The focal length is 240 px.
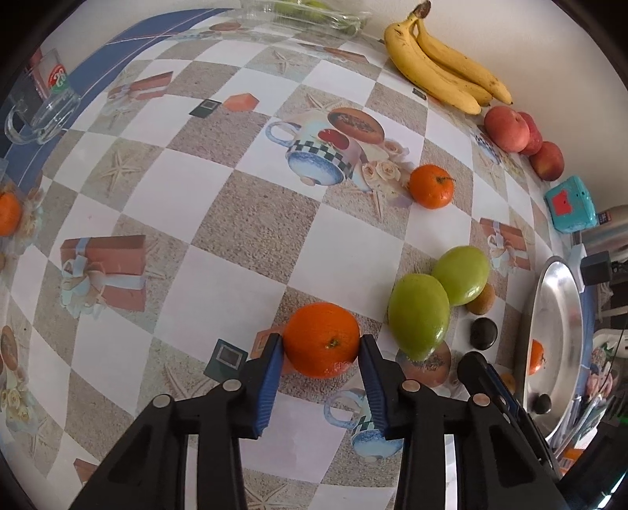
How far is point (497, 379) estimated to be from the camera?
0.120 metres

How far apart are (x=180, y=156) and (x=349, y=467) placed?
25.0cm

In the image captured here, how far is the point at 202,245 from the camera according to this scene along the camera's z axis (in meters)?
0.134

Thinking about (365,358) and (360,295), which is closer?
(365,358)

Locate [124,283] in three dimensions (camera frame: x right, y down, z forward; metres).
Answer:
(-0.123, 0.005, 0.117)

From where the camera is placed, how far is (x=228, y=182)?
0.145m

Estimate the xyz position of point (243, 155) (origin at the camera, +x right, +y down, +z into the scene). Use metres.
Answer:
(-0.053, -0.086, 0.151)

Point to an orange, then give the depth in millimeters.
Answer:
(322, 333), 105 millimeters

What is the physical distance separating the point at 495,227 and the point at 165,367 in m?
0.301

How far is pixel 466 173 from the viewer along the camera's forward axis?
7.75 inches

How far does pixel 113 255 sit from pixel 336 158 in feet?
0.575

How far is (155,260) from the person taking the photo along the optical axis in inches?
4.91

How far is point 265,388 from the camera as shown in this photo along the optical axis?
7.9 cm

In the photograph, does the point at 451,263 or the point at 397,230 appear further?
the point at 397,230

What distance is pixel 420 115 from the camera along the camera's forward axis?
7.83 inches

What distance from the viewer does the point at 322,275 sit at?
0.147 m

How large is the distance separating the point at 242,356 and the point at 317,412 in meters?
0.056

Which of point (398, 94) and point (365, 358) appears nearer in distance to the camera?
point (365, 358)

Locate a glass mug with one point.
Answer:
(43, 106)
